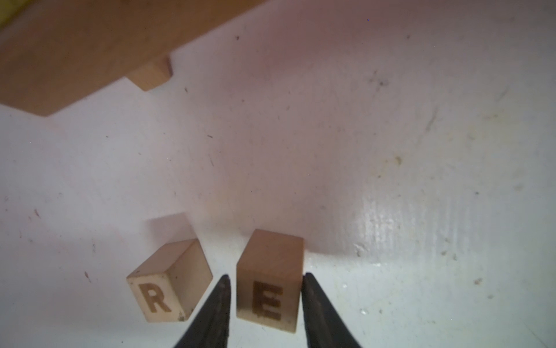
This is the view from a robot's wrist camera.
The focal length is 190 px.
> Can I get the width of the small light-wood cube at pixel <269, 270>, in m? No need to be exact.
0.03 meters
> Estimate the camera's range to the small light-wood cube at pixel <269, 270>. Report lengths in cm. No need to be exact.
9 centimeters
